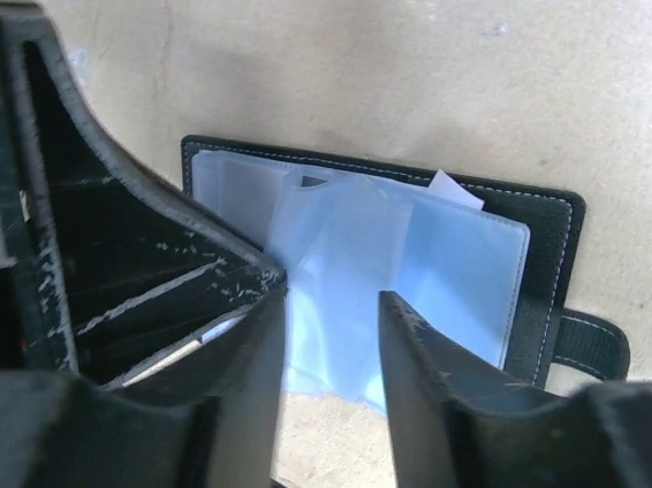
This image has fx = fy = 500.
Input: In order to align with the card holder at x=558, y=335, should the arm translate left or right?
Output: Right for the card holder at x=558, y=335.
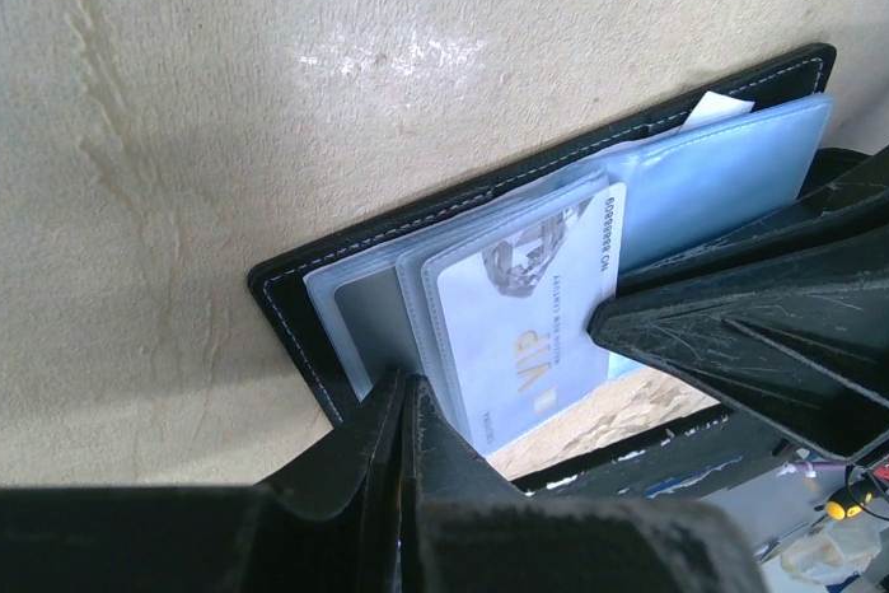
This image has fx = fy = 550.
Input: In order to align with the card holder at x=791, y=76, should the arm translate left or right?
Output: Right for the card holder at x=791, y=76.
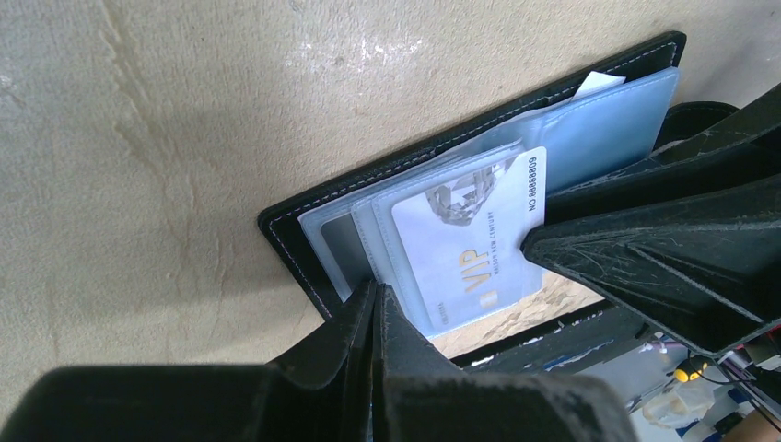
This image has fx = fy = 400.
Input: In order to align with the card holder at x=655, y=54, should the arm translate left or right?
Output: Right for the card holder at x=655, y=54.
